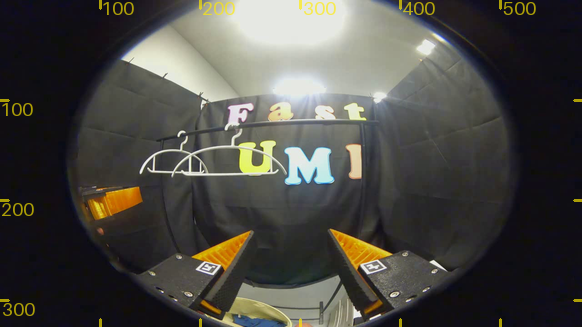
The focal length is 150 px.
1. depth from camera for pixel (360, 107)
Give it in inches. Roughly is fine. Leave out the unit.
46
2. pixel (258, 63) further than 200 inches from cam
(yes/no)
No
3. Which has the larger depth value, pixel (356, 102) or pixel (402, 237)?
pixel (356, 102)
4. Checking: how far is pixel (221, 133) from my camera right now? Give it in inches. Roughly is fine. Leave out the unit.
47
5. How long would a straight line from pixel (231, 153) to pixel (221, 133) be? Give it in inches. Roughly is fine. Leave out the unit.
10
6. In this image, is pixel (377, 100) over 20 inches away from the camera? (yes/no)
Yes
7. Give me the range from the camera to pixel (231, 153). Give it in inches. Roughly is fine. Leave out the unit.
45
